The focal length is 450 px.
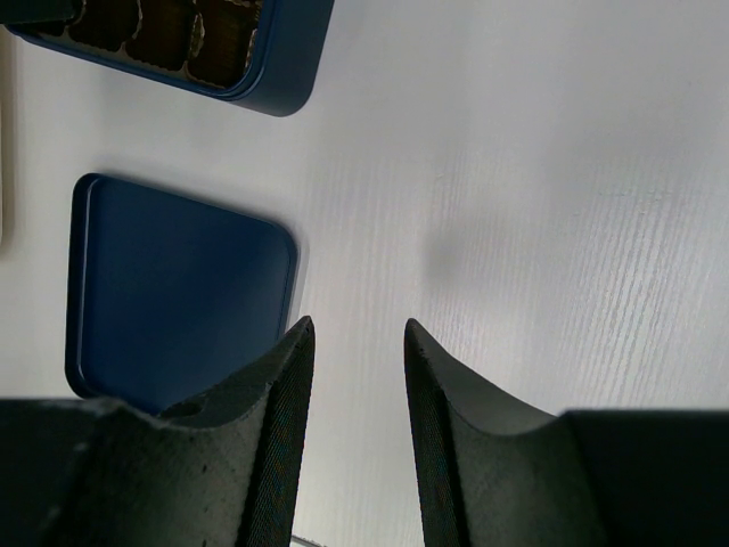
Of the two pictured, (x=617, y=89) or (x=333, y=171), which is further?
(x=333, y=171)

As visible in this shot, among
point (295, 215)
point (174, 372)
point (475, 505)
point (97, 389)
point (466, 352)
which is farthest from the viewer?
point (97, 389)

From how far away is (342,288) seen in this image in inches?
10.97

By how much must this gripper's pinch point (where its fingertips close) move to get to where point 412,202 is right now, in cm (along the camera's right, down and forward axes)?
(2.9, -5.8, 10.5)

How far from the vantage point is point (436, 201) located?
0.820 feet

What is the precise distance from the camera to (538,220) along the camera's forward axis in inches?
9.23

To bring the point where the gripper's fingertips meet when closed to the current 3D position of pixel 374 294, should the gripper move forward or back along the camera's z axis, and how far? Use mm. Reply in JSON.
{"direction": "forward", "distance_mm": 123}

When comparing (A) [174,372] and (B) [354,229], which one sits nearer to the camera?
(B) [354,229]

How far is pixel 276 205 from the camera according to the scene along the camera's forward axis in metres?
0.284

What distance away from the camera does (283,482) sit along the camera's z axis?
8.9cm

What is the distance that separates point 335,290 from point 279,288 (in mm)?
39

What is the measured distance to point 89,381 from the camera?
0.368 metres

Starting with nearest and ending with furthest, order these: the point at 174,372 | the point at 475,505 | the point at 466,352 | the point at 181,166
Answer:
the point at 475,505, the point at 466,352, the point at 181,166, the point at 174,372

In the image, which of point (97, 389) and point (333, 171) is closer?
point (333, 171)

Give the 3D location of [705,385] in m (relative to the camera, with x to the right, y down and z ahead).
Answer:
(0.170, 0.057, 0.221)

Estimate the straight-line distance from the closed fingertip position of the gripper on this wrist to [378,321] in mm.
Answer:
126

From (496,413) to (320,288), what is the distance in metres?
0.217

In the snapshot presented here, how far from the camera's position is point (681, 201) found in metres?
0.212

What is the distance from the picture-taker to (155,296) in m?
0.330

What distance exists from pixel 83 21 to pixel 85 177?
0.110m

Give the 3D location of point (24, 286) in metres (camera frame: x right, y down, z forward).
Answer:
(-0.292, 0.012, 0.377)

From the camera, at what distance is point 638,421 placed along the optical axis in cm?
3.4

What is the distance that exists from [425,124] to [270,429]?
8.14 inches

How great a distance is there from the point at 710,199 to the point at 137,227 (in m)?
0.350

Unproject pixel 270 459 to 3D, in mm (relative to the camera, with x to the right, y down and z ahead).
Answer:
(-16, 32, 76)

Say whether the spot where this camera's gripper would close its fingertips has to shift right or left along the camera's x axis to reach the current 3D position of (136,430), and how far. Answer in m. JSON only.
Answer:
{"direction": "left", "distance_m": 0.017}

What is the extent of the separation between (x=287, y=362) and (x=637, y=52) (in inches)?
8.61
